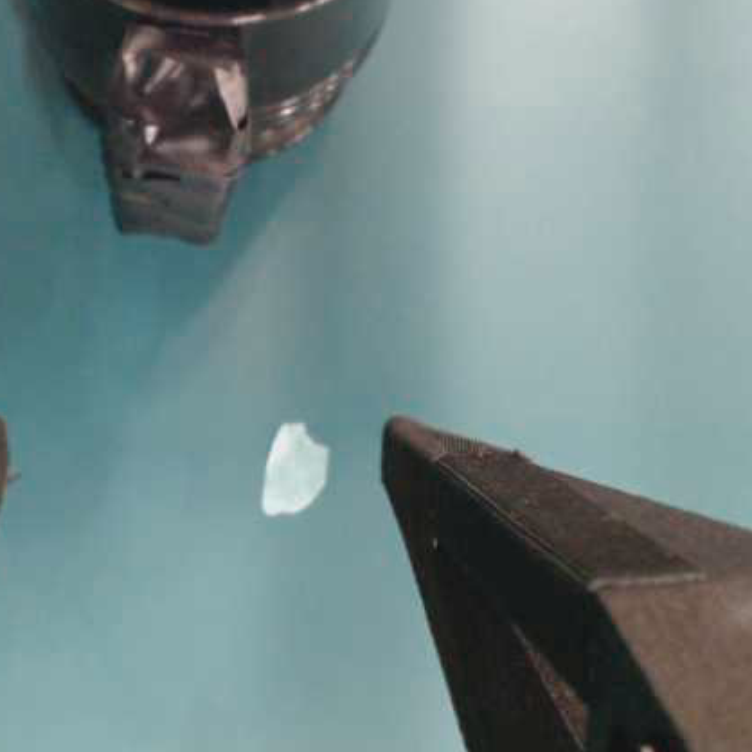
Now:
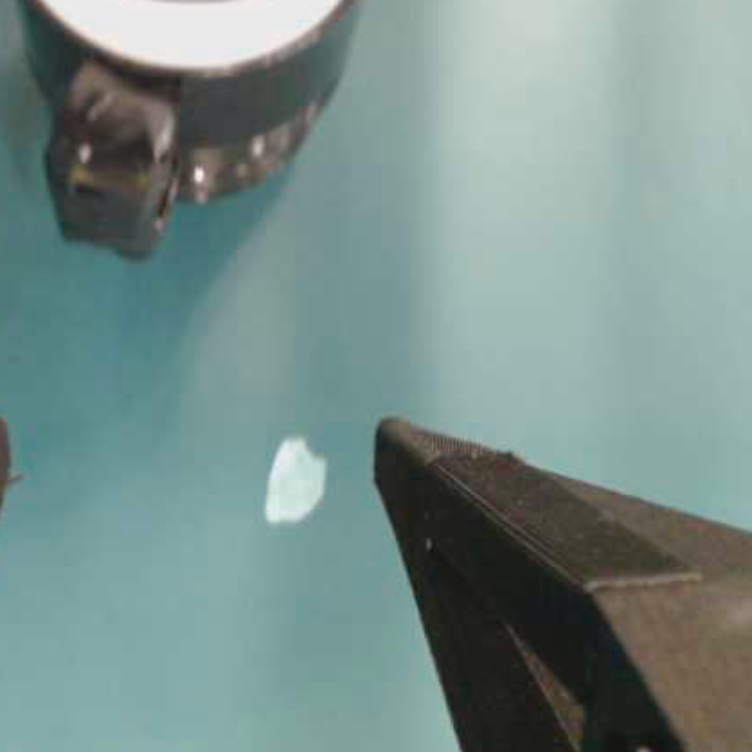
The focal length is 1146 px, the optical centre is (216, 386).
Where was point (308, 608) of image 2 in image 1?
[308, 606]
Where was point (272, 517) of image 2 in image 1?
[271, 507]
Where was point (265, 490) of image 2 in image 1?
[263, 478]
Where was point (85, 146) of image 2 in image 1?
moved
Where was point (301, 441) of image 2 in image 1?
[301, 425]
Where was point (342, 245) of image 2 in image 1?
[359, 223]
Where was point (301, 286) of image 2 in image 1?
[313, 265]
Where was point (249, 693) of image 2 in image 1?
[242, 692]
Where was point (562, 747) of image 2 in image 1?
on the gripper
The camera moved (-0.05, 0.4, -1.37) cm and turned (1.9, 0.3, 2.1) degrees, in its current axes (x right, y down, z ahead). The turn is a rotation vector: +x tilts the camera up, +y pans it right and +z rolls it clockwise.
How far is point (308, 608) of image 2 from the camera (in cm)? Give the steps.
Match in image 1: (308, 606)
Lens distortion: small
Without the rotation = (308, 606) rotated by (-1.9, -0.3, -2.1) degrees = (311, 642)
Parallax in y = 642 - 608 = 34 px
Pixels from centre = 642 - 386 = 256 px
Depth = (focal length · move down - pixels from centre · move ahead) / parallax = (1146 · 0.4 - 256 · (-1.37)) / 34 = (458.4 - (-350.72)) / 34 = 809.12 / 34 = 23.8 cm
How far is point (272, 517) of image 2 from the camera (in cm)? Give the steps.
Match in image 1: (271, 507)
Lens distortion: small
Without the rotation = (271, 507) rotated by (-1.9, -0.3, -2.1) degrees = (270, 544)
Parallax in y = 544 - 517 = 27 px
Pixels from centre = 544 - 386 = 158 px
Depth = (focal length · move down - pixels from centre · move ahead) / parallax = (1146 · 0.4 - 158 · (-1.37)) / 27 = (458.4 - (-216.46)) / 27 = 674.86 / 27 = 25.0 cm
